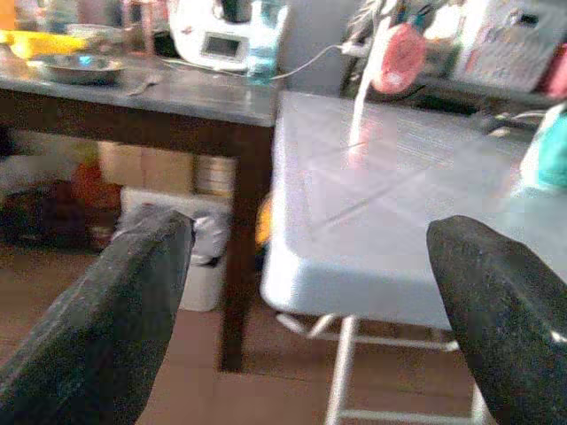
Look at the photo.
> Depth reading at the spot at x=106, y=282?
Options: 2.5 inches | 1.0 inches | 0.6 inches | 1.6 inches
2.5 inches
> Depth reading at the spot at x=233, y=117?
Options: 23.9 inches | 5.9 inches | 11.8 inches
23.9 inches
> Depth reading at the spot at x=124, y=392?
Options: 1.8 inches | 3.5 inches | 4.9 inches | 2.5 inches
2.5 inches
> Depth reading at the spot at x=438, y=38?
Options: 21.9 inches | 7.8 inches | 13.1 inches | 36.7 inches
36.7 inches
